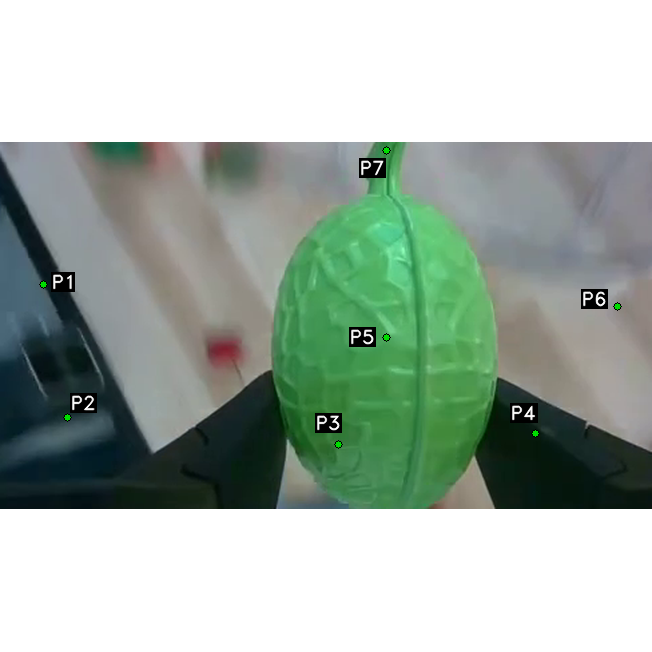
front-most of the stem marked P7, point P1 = stem marked P7
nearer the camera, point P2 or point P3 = point P3
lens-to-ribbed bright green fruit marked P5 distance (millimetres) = 75
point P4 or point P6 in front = point P4
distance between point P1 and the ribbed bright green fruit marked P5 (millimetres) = 356
